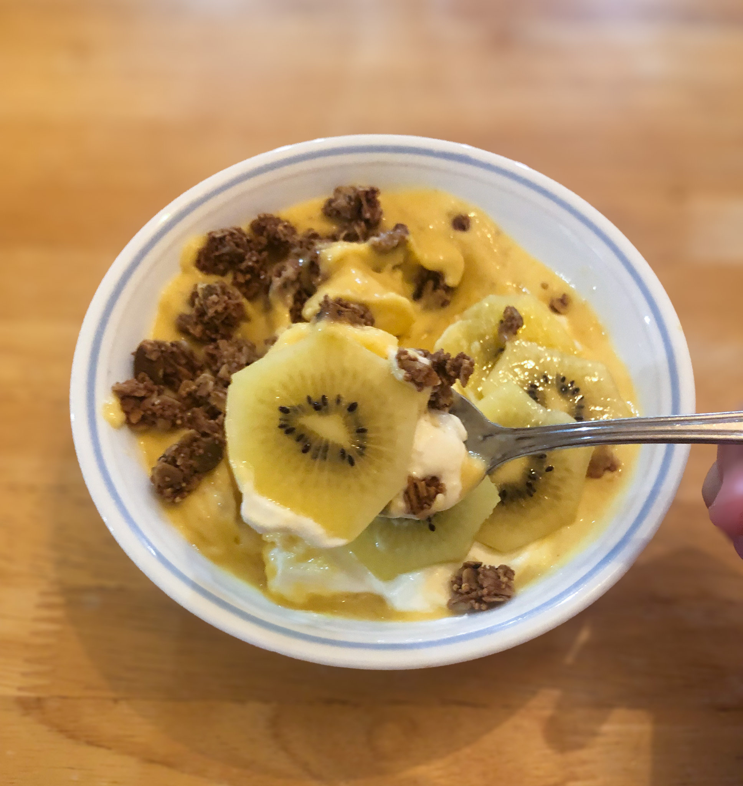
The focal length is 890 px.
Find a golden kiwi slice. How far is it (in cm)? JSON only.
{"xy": [321, 431], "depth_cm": 20.1}
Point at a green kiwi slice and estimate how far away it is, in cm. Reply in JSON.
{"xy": [530, 476], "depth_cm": 22.2}
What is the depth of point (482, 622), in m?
0.211
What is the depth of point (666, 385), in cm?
23.1
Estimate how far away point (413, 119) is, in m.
0.315
